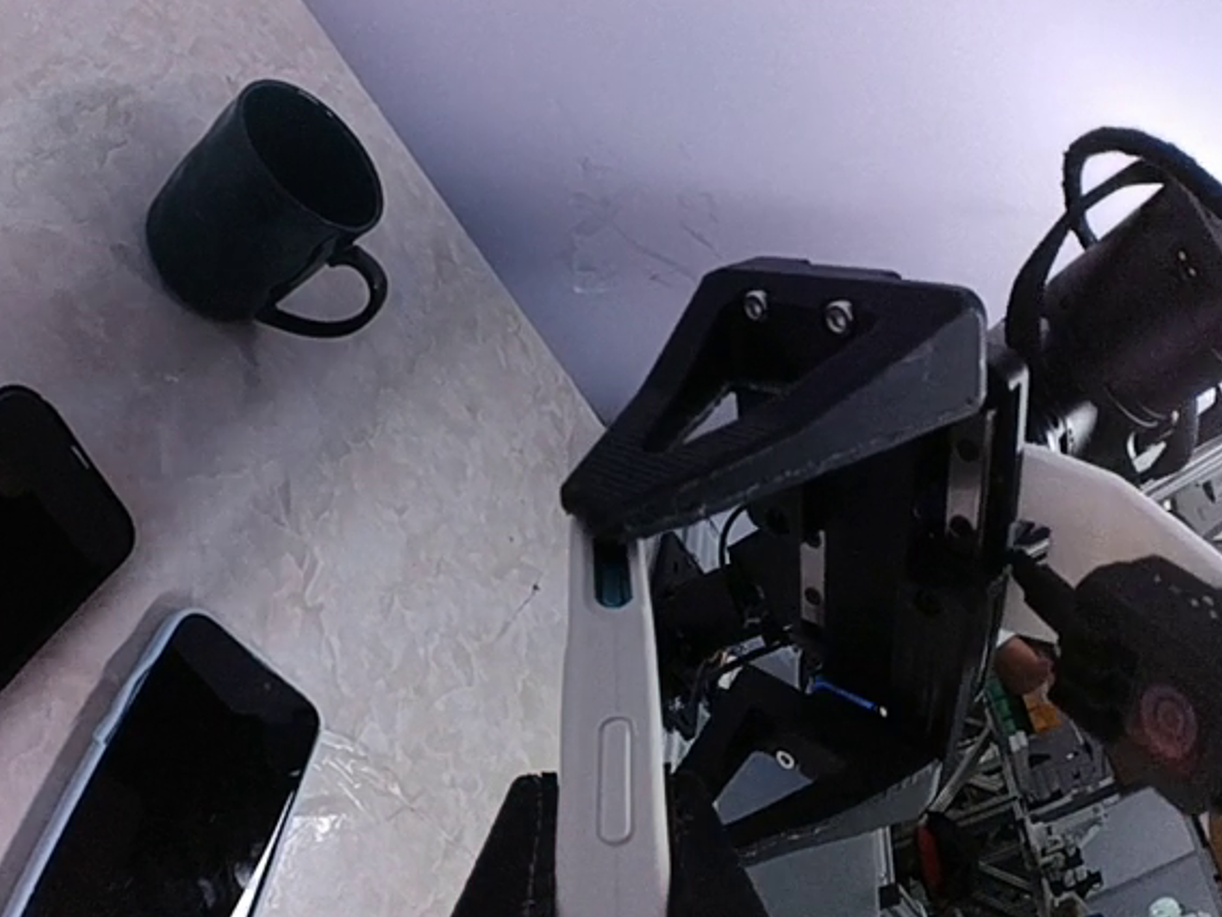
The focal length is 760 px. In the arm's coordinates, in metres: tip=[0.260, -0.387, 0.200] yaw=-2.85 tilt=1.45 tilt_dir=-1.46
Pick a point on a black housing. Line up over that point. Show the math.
Black housing: pixel (1106, 631)
Where the gripper would land: (103, 895)
Gap right in the image ≈ 0.063 m
Gap up in the image ≈ 0.026 m
Image right, in the arm's axes = (cos(yaw), sin(yaw)) = (cos(-2.85), sin(-2.85)) = (-0.958, -0.287)
Image up, in the arm's axes = (-sin(yaw), cos(yaw)) = (0.287, -0.958)
Move = gap right * image right + gap up * image up = 0.063 * (-0.958, -0.287) + 0.026 * (0.287, -0.958) = (-0.053, -0.043) m
Target = tip + move = (0.260, -0.387) + (-0.053, -0.043) = (0.207, -0.430) m
Distance to move = sqrt((-0.053)^2 + (-0.043)^2) = 0.068 m
Already lined up (within 0.02 m)? 0.068 >= 0.02, so no
